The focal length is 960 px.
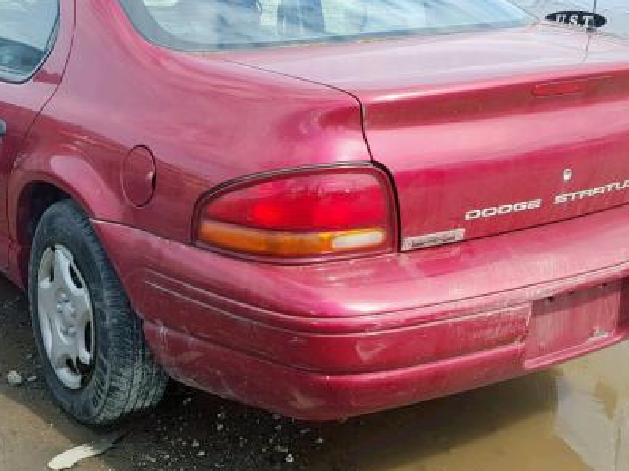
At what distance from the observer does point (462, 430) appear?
10.2 feet

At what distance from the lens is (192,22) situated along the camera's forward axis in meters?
2.81

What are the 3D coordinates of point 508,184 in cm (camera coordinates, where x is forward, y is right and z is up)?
(243, 48, 13)

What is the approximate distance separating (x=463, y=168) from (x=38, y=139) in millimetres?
1350

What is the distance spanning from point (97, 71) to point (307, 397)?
115 centimetres

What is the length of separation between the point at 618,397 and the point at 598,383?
110 mm

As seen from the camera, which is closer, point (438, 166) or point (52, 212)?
point (438, 166)

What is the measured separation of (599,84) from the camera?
260cm

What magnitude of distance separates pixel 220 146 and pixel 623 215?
3.79 feet

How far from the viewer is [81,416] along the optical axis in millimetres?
2960

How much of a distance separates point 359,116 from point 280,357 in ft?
1.95

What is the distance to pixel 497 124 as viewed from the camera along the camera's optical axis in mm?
2422

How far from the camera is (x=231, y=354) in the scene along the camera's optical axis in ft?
7.73

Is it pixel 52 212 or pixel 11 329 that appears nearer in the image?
pixel 52 212

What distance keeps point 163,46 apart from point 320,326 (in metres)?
0.98

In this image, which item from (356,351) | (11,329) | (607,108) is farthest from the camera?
(11,329)

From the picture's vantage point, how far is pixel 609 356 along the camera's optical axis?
3670 millimetres

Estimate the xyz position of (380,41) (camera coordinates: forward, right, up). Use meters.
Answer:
(2.87, 0.19, 0.58)

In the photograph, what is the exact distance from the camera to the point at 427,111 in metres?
2.32

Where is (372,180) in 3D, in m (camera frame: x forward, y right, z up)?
(2.26, 0.13, 0.13)

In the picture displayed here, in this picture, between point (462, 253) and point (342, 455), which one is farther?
point (342, 455)

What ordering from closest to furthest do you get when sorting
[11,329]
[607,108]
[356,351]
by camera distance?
1. [356,351]
2. [607,108]
3. [11,329]

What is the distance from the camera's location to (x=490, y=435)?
122 inches
